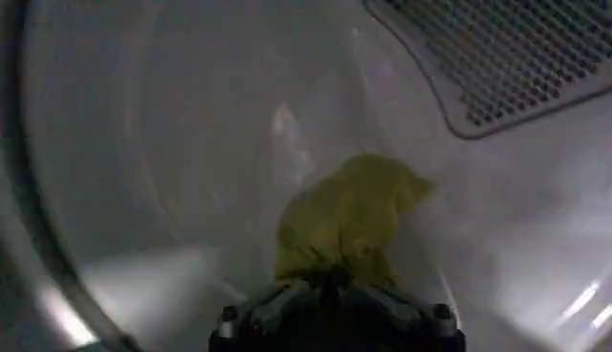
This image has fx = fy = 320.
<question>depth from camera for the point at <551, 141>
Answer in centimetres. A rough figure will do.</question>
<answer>approx. 28 cm</answer>
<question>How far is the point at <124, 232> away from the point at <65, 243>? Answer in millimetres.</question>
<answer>approx. 50 mm</answer>
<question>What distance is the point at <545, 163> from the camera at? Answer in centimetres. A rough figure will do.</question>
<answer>approx. 29 cm</answer>
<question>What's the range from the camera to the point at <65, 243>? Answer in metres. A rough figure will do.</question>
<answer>approx. 0.30 m</answer>
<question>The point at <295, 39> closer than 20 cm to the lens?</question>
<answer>no</answer>
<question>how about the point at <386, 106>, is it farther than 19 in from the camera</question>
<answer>no</answer>
